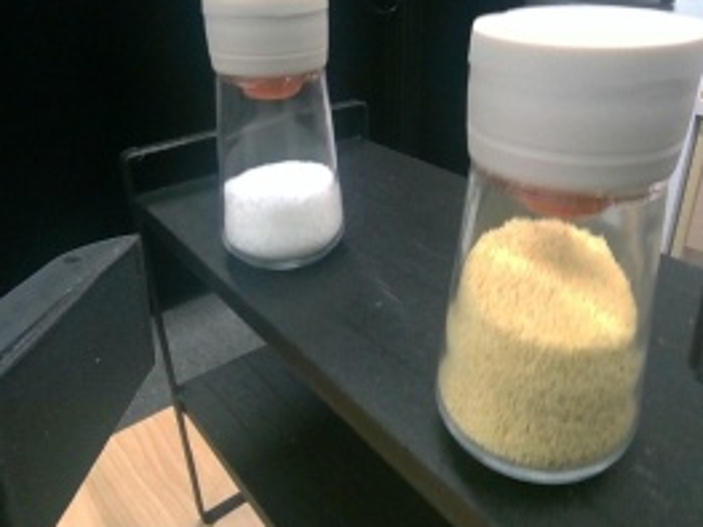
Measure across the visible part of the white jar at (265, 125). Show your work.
Real size ≈ 6.1 cm
Opposite edges: (218, 129), (333, 120)
Apparent size = √((333 - 218)² + (129 - 120)²) = 115 px
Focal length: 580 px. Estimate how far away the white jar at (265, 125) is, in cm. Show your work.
Depth = focal length · real size / apparent size = 580 · 6.1 / 115 = 30.8 cm
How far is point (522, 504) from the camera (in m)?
0.19
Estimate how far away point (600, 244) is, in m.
0.17
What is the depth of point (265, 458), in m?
0.40
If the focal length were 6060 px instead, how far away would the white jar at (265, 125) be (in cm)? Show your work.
Depth = focal length · real size / apparent size = 6060 · 6.1 / 115 = 321.4 cm
